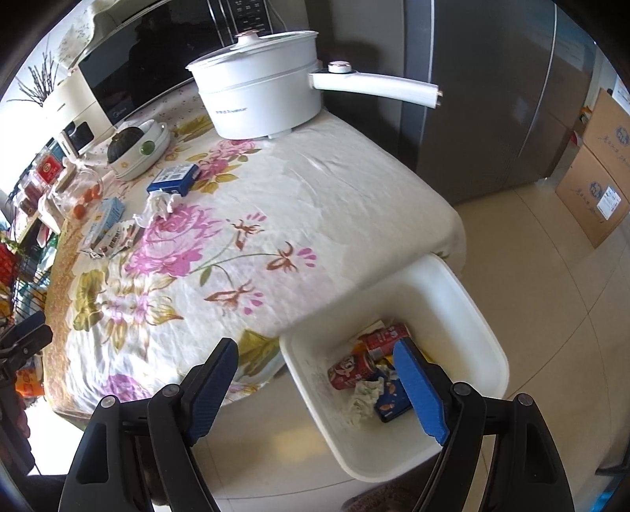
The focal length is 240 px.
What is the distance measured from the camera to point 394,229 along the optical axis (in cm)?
24.9

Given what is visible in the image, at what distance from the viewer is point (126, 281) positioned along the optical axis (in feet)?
0.90

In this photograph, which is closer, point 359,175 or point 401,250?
point 401,250

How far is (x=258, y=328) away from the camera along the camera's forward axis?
21.5cm

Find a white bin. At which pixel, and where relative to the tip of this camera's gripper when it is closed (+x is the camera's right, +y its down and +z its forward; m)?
(465, 315), offset (0.184, 0.012, 0.130)

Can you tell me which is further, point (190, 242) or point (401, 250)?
point (190, 242)

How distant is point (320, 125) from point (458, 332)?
15.85 inches

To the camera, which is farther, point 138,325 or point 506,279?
point 506,279

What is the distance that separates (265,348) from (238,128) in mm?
348

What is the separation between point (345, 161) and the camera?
0.31 metres

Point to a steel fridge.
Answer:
(492,99)

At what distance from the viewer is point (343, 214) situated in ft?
0.87

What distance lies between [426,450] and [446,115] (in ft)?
1.65

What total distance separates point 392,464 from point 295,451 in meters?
0.31

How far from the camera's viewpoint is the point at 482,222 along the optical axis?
1.910 ft

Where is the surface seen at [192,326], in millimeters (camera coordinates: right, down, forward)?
(-129, 51, 225)

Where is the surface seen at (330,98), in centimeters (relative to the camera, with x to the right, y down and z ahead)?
(4.7, -58.5, 63.9)

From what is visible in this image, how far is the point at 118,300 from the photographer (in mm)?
262

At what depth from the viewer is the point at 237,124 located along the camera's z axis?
332 millimetres
